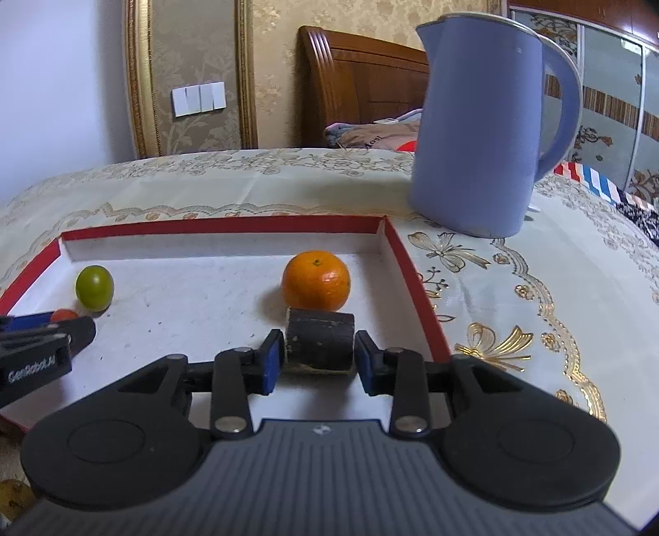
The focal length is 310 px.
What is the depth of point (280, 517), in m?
0.034
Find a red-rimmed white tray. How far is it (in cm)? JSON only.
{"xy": [197, 285], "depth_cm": 21.8}
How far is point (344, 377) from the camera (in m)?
0.158
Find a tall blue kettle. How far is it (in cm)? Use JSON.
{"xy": [479, 162], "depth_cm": 26.0}
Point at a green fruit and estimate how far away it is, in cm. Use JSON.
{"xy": [94, 285], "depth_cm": 17.8}
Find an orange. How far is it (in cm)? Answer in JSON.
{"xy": [316, 278], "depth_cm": 17.9}
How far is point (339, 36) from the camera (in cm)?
98.7
